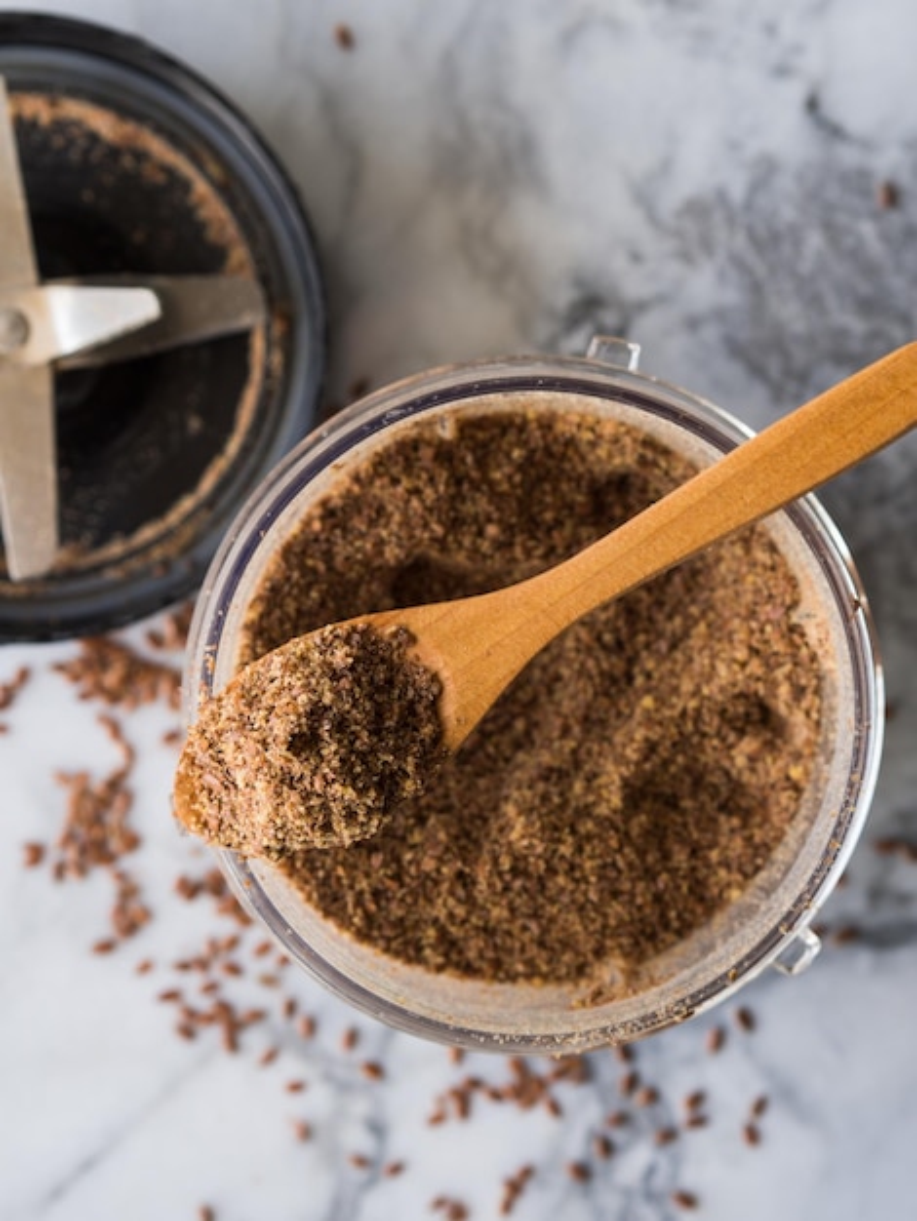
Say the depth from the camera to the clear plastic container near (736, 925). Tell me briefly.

28.2cm from the camera.

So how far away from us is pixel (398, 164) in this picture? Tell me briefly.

Roughly 31.4cm from the viewpoint.

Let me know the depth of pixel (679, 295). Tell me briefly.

Roughly 31.2cm from the viewpoint.

